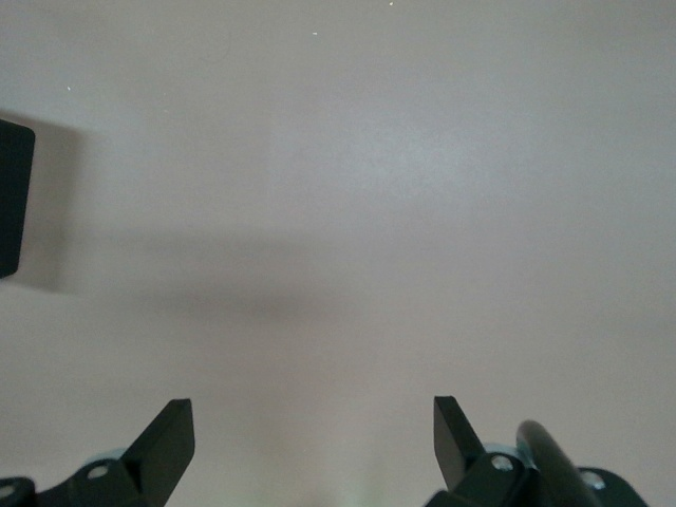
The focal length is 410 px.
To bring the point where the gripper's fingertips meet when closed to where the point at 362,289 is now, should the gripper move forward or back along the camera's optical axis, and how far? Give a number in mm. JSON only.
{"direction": "forward", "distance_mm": 469}

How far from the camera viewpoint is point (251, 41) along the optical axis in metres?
0.575

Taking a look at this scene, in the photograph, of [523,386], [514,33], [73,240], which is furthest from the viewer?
[523,386]

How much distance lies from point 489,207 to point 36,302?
2.341 feet

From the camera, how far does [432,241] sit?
2.039ft

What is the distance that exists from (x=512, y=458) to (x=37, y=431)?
801 millimetres

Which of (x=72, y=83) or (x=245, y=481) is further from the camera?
(x=245, y=481)

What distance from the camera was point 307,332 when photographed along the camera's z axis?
0.642 meters

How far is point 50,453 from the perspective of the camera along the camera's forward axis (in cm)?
67.0

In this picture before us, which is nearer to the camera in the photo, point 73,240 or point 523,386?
point 73,240

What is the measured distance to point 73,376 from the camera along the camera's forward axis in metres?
0.649

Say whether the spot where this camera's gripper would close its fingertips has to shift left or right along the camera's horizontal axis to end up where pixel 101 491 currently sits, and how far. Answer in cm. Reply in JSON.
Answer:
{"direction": "left", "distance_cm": 4.6}

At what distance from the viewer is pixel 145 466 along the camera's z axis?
11.5cm

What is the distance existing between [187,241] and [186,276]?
54 millimetres

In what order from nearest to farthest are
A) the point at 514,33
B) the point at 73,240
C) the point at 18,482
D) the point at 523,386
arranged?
1. the point at 18,482
2. the point at 514,33
3. the point at 73,240
4. the point at 523,386

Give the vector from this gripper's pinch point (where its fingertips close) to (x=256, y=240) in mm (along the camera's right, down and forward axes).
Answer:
(-117, -82, 455)

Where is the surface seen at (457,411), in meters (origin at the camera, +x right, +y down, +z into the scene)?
(0.038, 0.051, 0.132)

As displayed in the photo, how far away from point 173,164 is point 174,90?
105mm

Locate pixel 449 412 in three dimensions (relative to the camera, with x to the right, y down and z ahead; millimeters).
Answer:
(36, 52, 136)

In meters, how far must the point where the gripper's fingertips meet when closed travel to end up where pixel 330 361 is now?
0.498

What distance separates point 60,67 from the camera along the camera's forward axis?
0.578 metres

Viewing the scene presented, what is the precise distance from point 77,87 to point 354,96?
0.398m

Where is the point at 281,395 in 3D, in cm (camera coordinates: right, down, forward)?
(-9.5, 22.6, 65.8)

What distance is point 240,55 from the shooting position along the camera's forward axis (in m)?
0.578

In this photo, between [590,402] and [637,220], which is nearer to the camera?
[637,220]

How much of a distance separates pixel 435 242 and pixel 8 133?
1.996 feet

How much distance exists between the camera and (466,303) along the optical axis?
0.637 m
